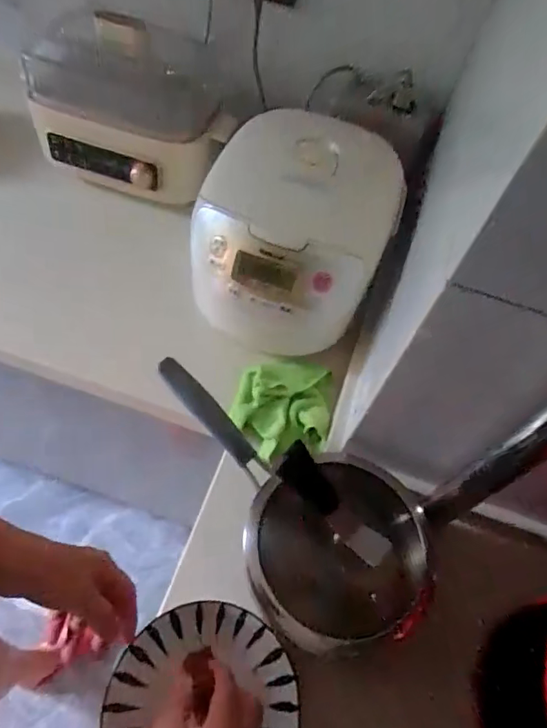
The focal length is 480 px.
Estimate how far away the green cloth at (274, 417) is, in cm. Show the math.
Edge pixels: (228, 412), (331, 412)
Real span ~ 13.8 cm
Span in pixels = 331 - 228 = 103 px
Distance from the camera = focal length * real span / span in pixels = 480 * 13.8 / 103 = 64.3 cm
